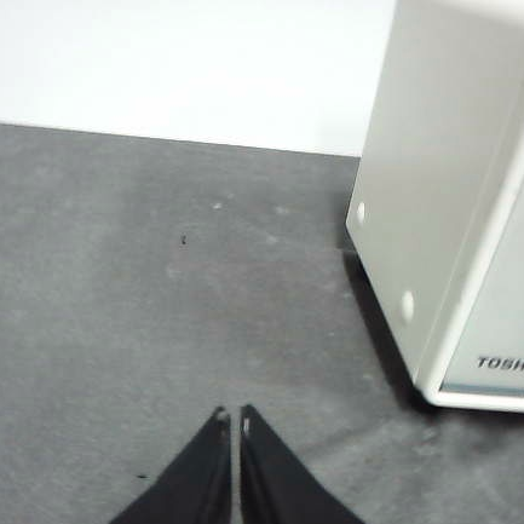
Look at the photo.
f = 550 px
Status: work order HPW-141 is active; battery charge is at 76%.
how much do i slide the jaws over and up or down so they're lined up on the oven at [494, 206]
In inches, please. About 4.0 inches right and 1.0 inches up.
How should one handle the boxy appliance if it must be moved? It should be supported firmly from beneath on both sides and kept level, as it appears bulky and may be too large for a small gripper.
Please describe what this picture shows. The picture shows a pale, boxy Toshiba appliance at the right of a grey surface with a few small specks on it, a white background behind, and dark gripper fingers at the bottom edge.
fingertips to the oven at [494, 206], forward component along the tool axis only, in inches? About 4.5 inches, forward only.
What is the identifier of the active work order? HPW-141
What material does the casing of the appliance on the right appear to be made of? The casing appears to be made of painted metal or hard plastic.
